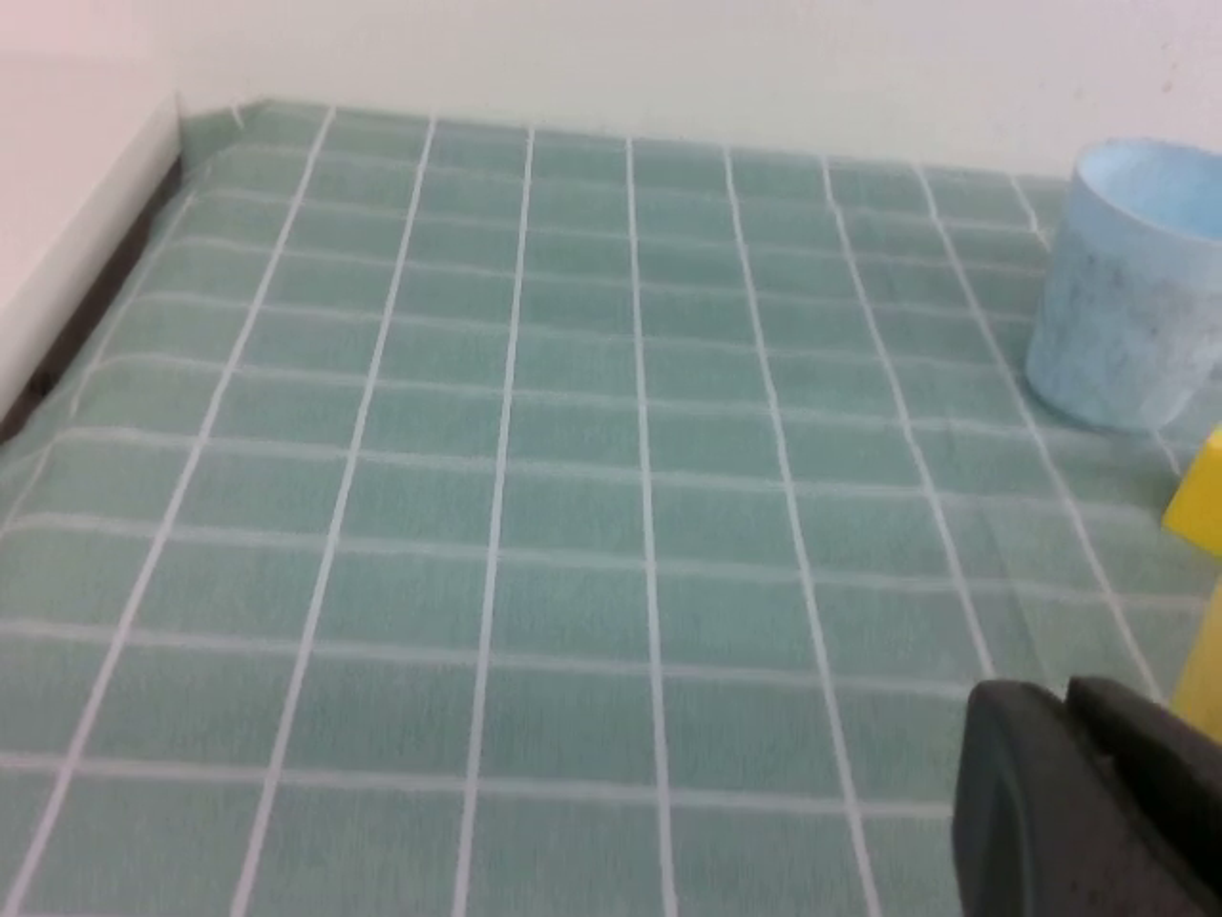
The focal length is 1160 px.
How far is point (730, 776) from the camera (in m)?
0.293
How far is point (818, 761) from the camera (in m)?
0.300
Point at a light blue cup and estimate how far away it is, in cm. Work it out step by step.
Pixel: (1142, 285)
Endpoints: (1110, 428), (1167, 143)
Size in the image = sqrt((1167 - 1110)^2 + (428 - 143)^2) = 291 px
Actual size ≈ 10.1 cm
Distance from the camera = focal length * actual size / size in the image = 1160 * 10.1 / 291 = 40.3 cm
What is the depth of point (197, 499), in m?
0.346
